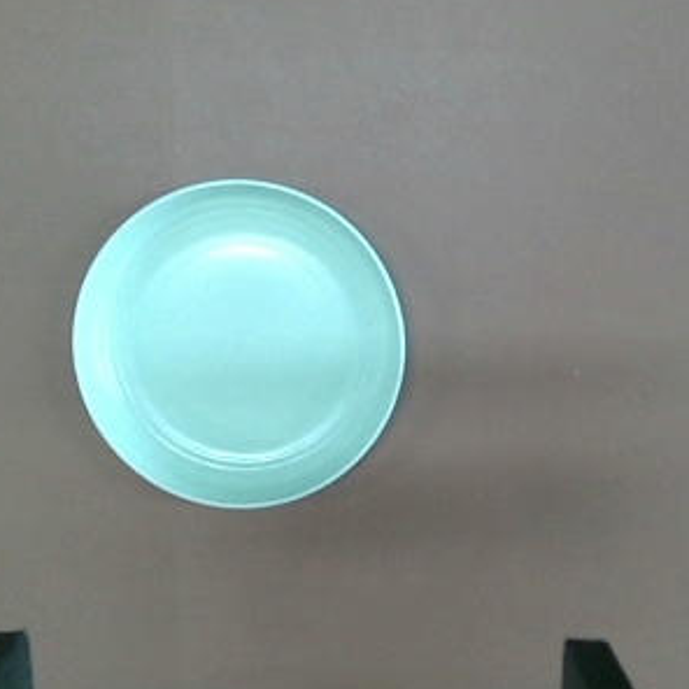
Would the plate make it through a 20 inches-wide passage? Yep
